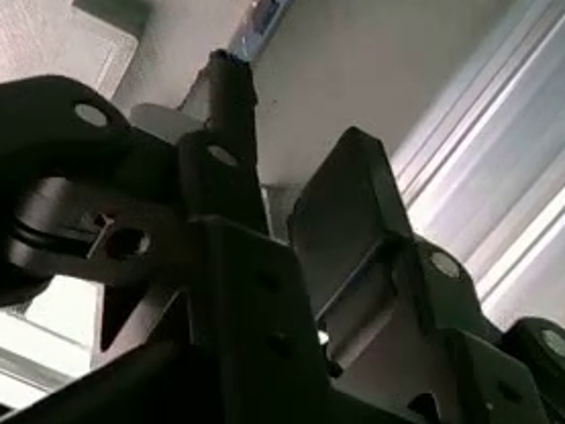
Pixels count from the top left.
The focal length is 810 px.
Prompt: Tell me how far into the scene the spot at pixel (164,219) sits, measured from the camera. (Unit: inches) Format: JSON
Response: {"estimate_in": 4.4}

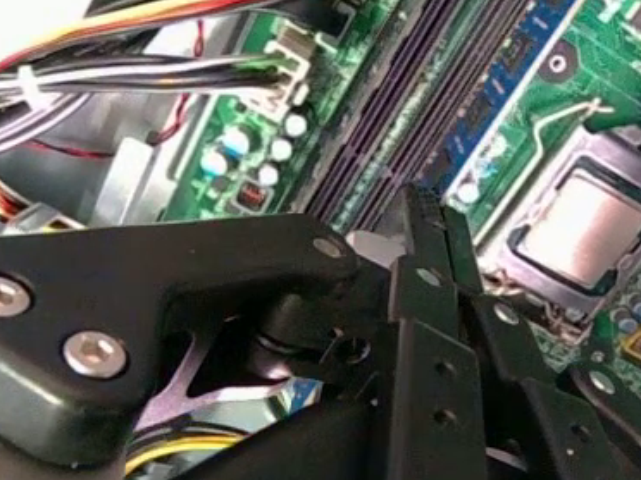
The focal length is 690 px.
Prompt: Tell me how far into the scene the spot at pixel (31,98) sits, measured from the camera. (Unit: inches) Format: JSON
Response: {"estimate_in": 6.2}

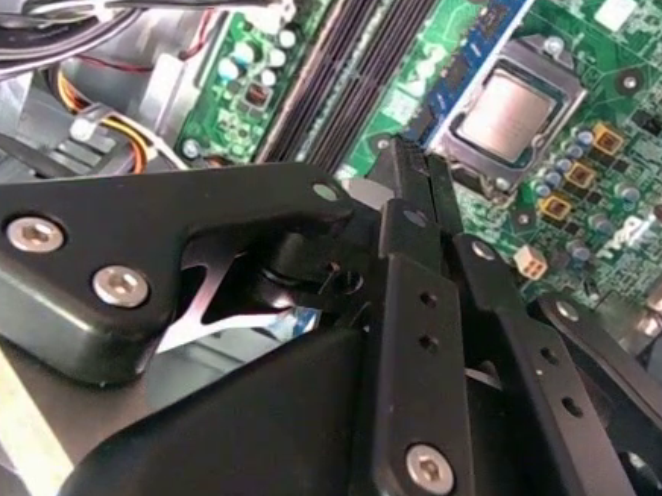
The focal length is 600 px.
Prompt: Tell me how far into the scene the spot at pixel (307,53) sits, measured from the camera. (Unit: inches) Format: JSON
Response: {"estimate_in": 9.3}

